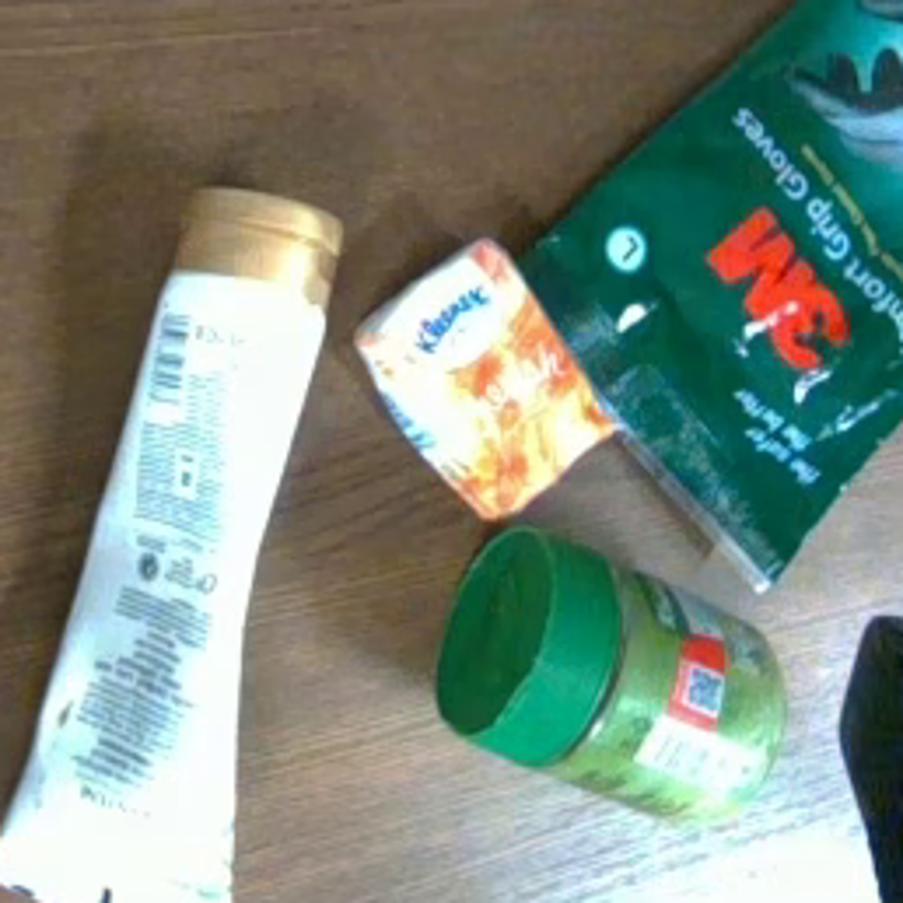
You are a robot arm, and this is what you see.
Is the orange packet at [481, 379] less than 100 millimetres wide from edge to edge? Write 1 for yes and 0 for no.
Answer:
1
Toward the tan cap at [257, 236], does the green ribbed cap at [526, 656] need to move up or down in the image?
Answer:
Up
Which side of the image would the green ribbed cap at [526, 656] move toward on its way to the tan cap at [257, 236], the left or the right?
Answer:
Left
With the tan cap at [257, 236] as the fixed target, is the orange packet at [481, 379] moved down or up in the image?
Answer:
Up
right or left: where does the tan cap at [257, 236] have to go to get to the orange packet at [481, 379]?
Answer:
Right
